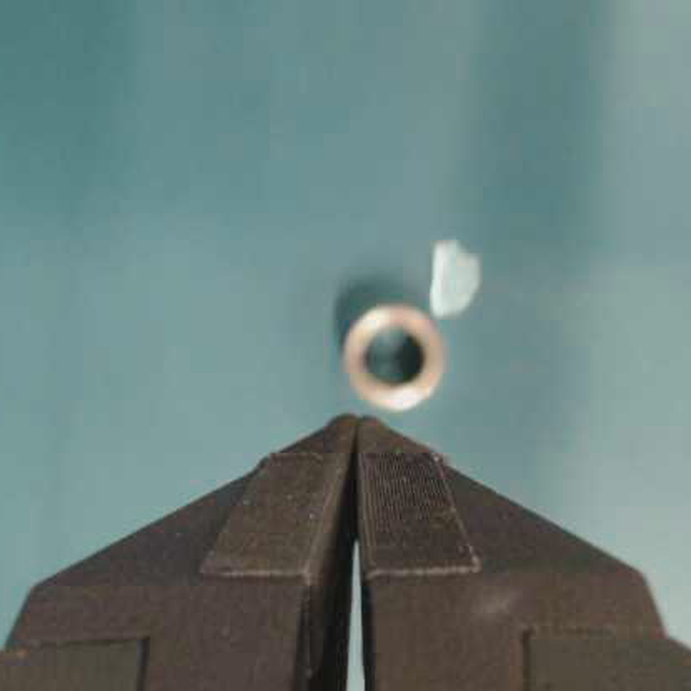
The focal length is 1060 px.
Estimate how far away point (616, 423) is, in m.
0.268
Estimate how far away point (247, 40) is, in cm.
25.4
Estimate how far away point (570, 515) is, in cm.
27.0
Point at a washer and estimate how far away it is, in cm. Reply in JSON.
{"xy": [395, 353], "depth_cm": 26.4}
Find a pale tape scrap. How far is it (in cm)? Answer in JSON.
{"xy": [453, 278], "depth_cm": 26.2}
